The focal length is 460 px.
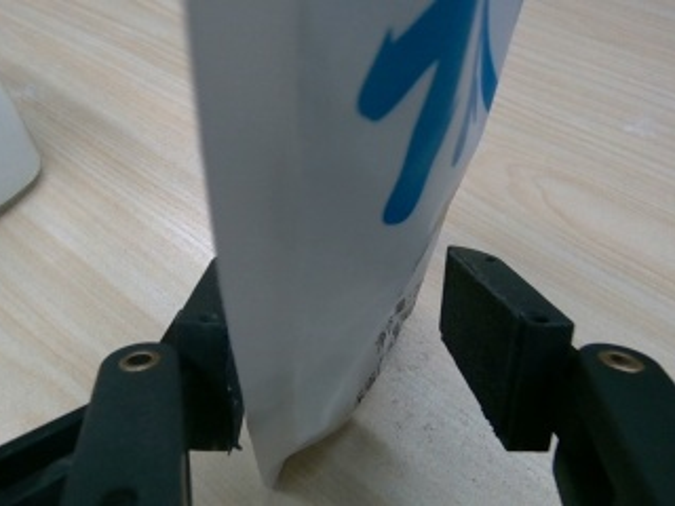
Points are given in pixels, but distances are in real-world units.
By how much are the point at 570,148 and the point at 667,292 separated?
0.079m

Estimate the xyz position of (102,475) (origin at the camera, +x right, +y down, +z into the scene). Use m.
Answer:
(-0.024, 0.023, 0.046)

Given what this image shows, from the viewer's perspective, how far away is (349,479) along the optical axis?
0.408 feet

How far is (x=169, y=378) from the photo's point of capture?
62 mm

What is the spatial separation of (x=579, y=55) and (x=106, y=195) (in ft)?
0.891

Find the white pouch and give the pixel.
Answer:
(332,211)

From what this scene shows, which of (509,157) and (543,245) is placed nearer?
(543,245)

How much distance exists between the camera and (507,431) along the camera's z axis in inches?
3.10

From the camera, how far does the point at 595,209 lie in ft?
0.648

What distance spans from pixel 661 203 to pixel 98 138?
246 millimetres

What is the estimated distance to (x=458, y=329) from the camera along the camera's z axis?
97 millimetres

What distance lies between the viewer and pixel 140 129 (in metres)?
0.201

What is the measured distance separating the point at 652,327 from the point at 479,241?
6.5 cm

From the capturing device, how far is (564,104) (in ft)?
0.798

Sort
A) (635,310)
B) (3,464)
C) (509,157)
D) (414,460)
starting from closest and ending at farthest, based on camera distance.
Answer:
(3,464), (414,460), (635,310), (509,157)

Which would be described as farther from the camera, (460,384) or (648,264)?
(648,264)

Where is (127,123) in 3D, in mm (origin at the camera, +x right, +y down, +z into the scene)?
(-96, -59, 203)

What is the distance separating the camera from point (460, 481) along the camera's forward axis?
12.7cm
